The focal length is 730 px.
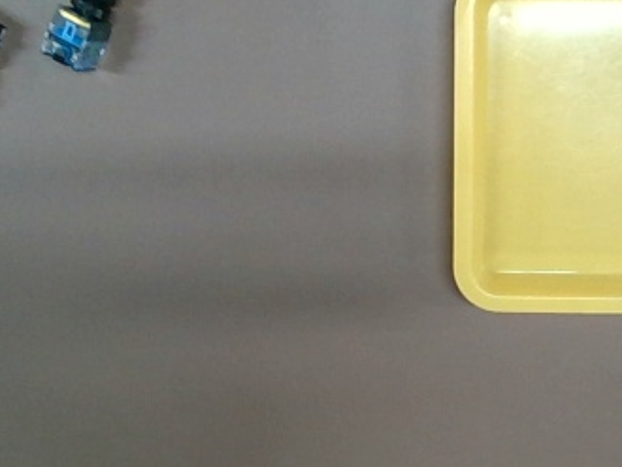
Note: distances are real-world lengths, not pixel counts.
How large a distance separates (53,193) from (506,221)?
1.235 ft

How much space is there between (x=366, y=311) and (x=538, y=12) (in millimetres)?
275

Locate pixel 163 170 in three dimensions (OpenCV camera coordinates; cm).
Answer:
(-11.8, -5.1, 62.2)

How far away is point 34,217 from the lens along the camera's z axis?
65.6 cm

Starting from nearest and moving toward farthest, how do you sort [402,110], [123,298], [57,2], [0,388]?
1. [402,110]
2. [57,2]
3. [123,298]
4. [0,388]

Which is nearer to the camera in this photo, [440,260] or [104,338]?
[440,260]

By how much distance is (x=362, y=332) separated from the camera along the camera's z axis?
620 millimetres

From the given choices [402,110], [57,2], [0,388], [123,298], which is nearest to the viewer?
[402,110]

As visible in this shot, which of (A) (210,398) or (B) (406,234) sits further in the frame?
(A) (210,398)

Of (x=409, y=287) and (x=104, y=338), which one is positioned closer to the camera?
(x=409, y=287)

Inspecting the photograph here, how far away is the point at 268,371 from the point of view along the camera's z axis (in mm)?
647

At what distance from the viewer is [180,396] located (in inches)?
26.41

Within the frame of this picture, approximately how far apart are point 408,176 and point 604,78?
0.17 m

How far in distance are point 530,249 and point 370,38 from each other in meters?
0.21

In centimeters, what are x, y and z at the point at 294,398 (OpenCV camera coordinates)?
(-1.3, 14.6, 64.8)

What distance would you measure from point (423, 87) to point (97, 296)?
1.094 feet

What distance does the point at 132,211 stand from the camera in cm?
63.6

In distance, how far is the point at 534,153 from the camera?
555 millimetres

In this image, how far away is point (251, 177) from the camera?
60.8cm

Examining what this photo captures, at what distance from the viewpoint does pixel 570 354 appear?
586 millimetres

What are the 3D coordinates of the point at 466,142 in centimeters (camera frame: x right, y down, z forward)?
(11.7, -6.9, 54.1)

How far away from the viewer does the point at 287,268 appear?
24.43 inches

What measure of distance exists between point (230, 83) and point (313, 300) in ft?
0.62
